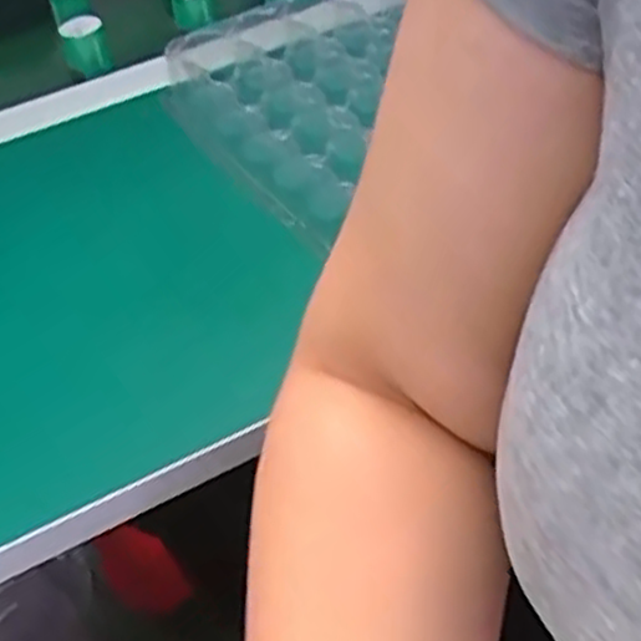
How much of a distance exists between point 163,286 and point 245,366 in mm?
98

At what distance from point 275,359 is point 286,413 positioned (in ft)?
1.187

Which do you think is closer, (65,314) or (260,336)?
(65,314)

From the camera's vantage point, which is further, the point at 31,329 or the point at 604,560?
the point at 31,329

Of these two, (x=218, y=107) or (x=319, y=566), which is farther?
(x=218, y=107)

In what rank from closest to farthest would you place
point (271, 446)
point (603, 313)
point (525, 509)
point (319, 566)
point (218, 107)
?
point (603, 313), point (525, 509), point (319, 566), point (271, 446), point (218, 107)

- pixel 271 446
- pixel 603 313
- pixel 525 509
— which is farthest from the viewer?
pixel 271 446

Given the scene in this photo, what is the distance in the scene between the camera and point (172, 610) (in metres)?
1.014

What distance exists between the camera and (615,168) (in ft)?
0.685

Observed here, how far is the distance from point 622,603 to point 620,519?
2.1 cm

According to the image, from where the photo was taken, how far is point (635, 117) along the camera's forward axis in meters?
0.202

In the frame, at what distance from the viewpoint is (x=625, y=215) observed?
0.205 meters

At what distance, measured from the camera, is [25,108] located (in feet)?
2.000

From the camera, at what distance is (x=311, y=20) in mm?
613

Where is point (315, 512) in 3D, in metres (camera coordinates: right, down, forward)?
(-0.002, 0.064, 0.303)

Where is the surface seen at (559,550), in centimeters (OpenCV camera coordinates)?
(6.0, 5.8, 23.1)

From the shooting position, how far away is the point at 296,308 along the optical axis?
26.45 inches

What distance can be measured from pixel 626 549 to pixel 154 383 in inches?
19.10

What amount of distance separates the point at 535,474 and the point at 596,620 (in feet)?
0.123

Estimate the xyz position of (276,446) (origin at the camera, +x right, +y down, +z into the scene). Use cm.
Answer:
(-1.6, 4.5, 32.6)

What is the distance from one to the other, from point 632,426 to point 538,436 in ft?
0.097

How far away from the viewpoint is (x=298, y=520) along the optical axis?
0.306m

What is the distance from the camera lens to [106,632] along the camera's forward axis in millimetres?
984
